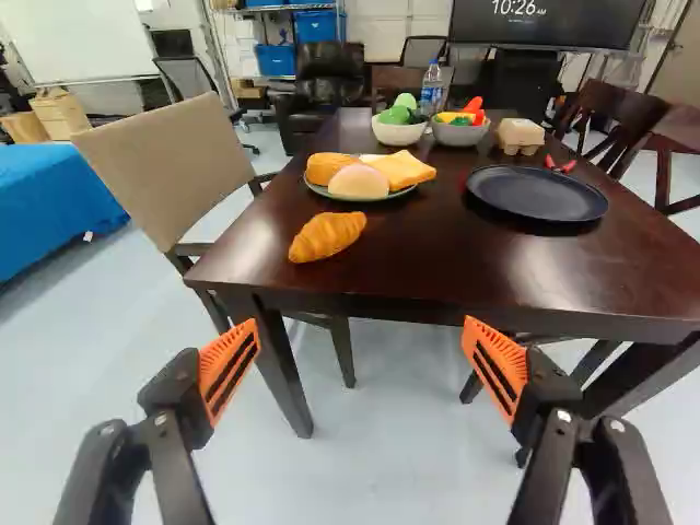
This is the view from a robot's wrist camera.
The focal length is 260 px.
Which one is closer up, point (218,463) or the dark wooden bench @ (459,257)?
the dark wooden bench @ (459,257)
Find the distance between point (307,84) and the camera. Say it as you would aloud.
two hundred sixty-five centimetres
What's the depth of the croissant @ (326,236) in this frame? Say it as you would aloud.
thirty-six centimetres
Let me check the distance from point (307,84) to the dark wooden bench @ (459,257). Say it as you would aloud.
three hundred five centimetres
